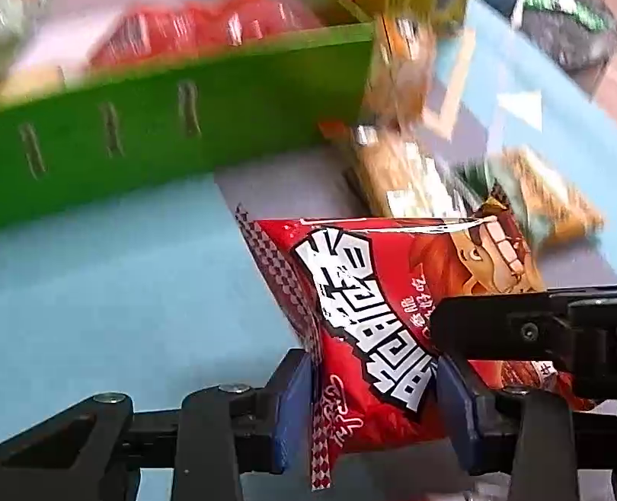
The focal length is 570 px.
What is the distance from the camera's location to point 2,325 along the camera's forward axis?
21.6 cm

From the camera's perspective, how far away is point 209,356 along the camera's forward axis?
0.219m

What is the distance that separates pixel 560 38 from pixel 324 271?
0.857 meters

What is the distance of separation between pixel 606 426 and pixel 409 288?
0.266ft

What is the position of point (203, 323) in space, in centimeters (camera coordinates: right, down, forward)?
(-4.3, 2.9, 22.9)

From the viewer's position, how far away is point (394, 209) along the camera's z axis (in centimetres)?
25.0

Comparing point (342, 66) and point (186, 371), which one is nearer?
point (186, 371)

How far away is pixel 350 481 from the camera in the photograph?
192 mm

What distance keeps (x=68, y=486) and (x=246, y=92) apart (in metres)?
0.212

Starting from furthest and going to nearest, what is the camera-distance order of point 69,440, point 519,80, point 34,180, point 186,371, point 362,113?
1. point 519,80
2. point 362,113
3. point 34,180
4. point 186,371
5. point 69,440

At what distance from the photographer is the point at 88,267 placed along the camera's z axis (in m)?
0.240

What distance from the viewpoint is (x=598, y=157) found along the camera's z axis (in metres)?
0.325

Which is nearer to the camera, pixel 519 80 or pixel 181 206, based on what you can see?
pixel 181 206

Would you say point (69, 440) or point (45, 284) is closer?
point (69, 440)

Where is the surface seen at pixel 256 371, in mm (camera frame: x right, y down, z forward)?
(-21, 47, 217)

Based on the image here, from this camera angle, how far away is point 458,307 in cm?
14.3

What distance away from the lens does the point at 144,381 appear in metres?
0.209

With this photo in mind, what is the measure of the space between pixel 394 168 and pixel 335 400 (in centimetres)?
14.9

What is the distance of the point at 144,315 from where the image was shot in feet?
0.747

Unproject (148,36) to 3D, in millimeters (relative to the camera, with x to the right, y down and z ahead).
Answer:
(-76, -97, 244)

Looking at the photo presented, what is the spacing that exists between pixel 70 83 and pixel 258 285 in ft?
0.379

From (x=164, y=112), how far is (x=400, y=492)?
182 mm

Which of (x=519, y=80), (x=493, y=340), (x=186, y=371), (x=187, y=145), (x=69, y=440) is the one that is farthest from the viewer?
(x=519, y=80)
